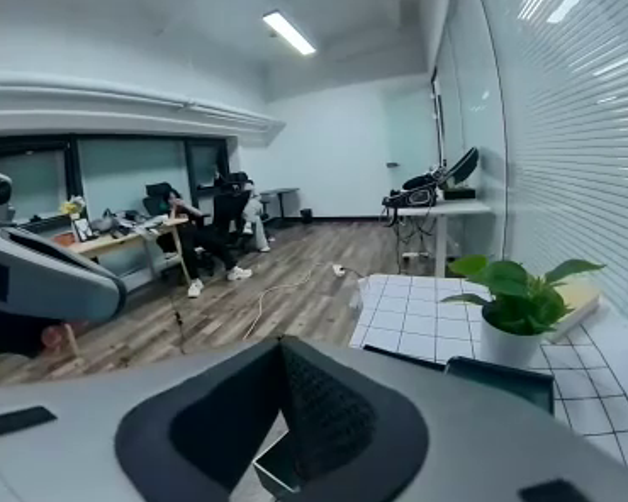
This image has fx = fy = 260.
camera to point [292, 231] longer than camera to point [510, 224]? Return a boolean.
True

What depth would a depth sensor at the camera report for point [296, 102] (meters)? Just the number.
4.29

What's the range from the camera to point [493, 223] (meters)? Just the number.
1.49

